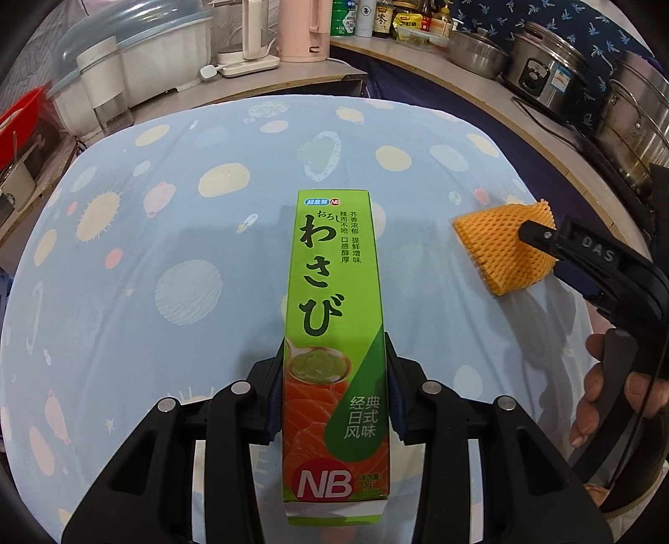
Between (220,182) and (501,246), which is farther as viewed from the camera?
(220,182)

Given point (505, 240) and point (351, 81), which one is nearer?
point (505, 240)

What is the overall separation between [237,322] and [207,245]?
61 mm

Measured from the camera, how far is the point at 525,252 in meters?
0.170

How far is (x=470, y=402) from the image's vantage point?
69 millimetres

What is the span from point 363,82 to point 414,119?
1.100ft

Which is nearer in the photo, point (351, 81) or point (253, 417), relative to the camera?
point (253, 417)

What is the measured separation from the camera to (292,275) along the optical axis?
108mm

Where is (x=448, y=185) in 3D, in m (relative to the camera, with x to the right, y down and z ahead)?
(0.106, -0.081, 0.217)

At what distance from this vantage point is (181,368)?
0.397 ft

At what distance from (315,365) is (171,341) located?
98 mm

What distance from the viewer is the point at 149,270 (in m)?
0.148

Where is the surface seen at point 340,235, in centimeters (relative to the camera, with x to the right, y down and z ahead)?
(0.2, -1.7, 12.0)

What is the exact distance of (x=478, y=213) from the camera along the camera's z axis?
19.1 centimetres

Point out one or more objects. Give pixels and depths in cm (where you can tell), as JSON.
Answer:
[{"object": "long green wasabi box", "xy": [334, 317], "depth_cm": 10.0}, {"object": "pink kettle", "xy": [305, 29]}, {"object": "blue spotted tablecloth", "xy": [188, 234], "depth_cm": 16.6}]

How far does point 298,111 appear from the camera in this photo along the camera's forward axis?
0.845ft

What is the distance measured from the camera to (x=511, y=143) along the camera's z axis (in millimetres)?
371

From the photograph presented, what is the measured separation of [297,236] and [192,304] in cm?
8.3
